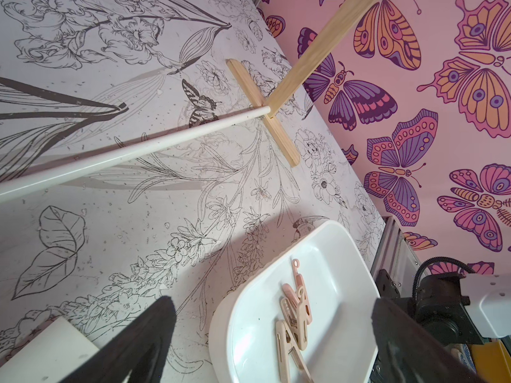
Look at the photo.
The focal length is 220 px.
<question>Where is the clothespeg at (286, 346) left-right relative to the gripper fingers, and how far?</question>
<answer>Right: 0.013 meters</answer>
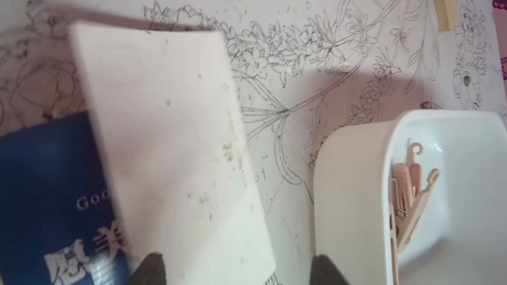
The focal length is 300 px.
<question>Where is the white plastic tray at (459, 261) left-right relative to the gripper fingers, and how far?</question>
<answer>Right: 0.232 meters</answer>
